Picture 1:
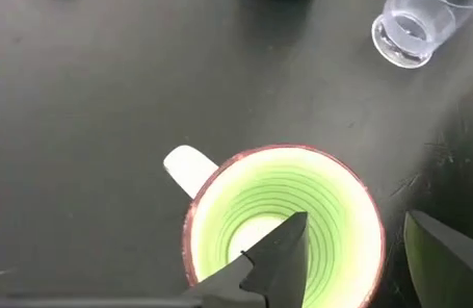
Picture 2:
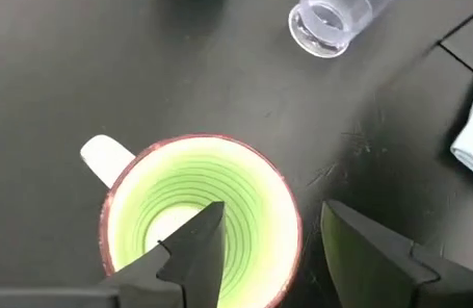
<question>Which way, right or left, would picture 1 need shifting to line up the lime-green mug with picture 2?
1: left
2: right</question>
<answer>1</answer>
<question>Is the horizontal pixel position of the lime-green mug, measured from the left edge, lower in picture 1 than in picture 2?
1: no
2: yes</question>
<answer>1</answer>
